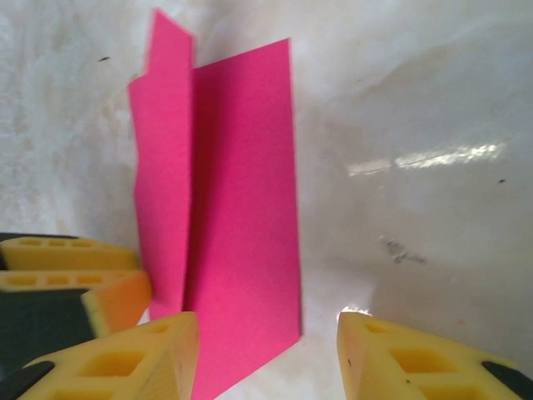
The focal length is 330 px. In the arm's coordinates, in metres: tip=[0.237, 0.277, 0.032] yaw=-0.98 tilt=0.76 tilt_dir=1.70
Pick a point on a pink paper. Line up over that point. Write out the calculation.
Pink paper: pixel (243, 275)
Going straight down, the gripper lands at: (310, 301)
Gap right in the image ≈ -0.031 m
Gap up in the image ≈ 0.003 m
Image right, in the arm's axes = (cos(yaw), sin(yaw)) = (cos(-0.98), sin(-0.98)) = (0.557, -0.830)
Image up, in the arm's axes = (-sin(yaw), cos(yaw)) = (0.830, 0.557)
Move = gap right * image right + gap up * image up = -0.031 * (0.557, -0.830) + 0.003 * (0.830, 0.557) = (-0.015, 0.027) m
Goal = tip + move = (0.237, 0.277) + (-0.015, 0.027) = (0.222, 0.304) m
Distance to move = sqrt((-0.015)^2 + 0.027^2) = 0.031 m
Lined up before the move (within 0.02 m)? 0.031 >= 0.02, so no
